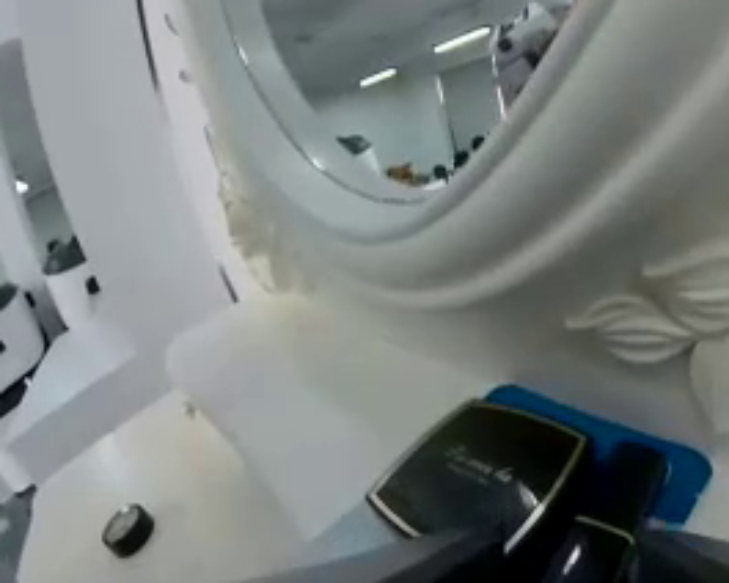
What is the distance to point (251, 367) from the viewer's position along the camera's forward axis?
1.197 feet

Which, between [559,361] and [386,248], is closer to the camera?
[559,361]

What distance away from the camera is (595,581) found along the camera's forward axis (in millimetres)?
92

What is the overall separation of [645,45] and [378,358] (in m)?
0.244

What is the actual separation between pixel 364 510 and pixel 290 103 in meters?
0.305

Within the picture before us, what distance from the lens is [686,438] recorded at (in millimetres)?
112

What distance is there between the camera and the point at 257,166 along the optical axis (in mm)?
327

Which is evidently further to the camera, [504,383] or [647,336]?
[504,383]

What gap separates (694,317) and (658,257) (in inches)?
0.85

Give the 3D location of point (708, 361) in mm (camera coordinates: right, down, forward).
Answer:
(99, 20, 92)

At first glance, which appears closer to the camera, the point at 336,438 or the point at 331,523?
the point at 331,523

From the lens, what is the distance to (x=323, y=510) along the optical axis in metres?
0.186

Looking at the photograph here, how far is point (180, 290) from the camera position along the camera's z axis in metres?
0.976

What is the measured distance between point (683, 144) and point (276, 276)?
0.402 metres

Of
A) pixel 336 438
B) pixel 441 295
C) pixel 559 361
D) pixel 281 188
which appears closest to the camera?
pixel 559 361

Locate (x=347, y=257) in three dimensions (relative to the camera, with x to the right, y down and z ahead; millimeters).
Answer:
(-9, -19, 242)

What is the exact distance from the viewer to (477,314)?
0.188 metres

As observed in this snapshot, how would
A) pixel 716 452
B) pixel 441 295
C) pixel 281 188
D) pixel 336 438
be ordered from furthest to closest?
pixel 281 188
pixel 336 438
pixel 441 295
pixel 716 452

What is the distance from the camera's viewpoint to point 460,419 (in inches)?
6.22

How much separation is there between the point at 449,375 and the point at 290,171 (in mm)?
182

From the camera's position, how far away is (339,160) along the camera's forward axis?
310 millimetres

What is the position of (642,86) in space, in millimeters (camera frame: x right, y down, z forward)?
(55, -48, 72)

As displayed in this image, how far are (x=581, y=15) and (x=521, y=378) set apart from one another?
15.5cm
